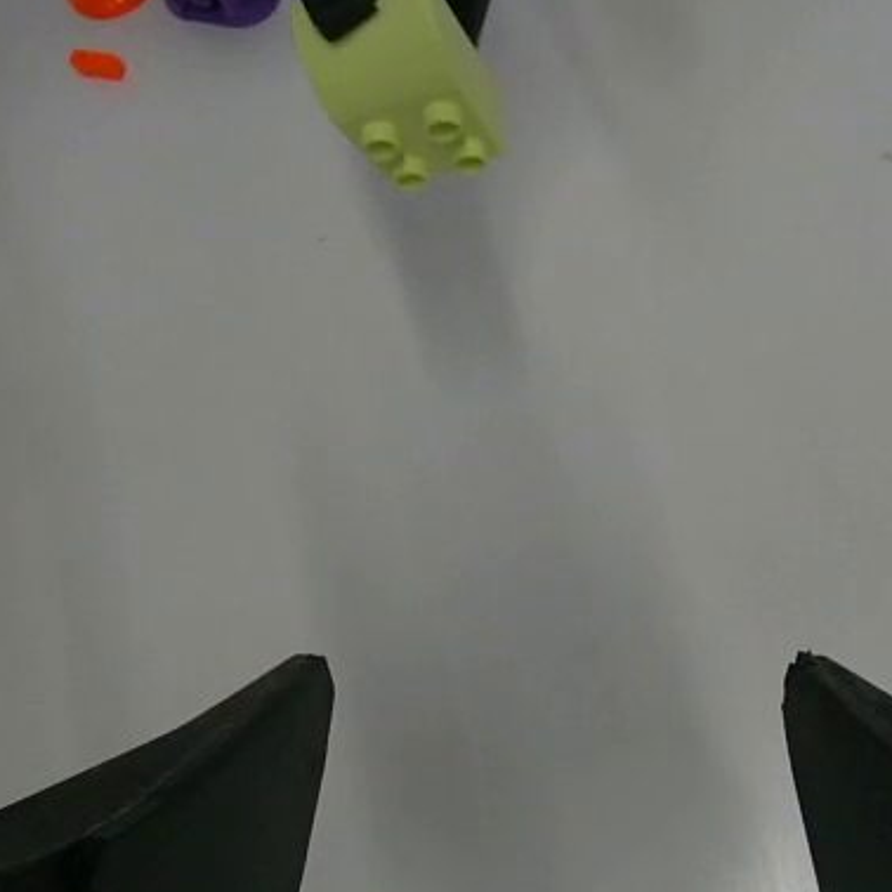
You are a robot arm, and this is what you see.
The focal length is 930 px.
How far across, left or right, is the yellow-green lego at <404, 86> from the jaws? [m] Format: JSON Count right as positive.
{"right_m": -0.032}
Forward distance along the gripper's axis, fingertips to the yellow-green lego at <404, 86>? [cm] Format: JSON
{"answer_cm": 12.8}
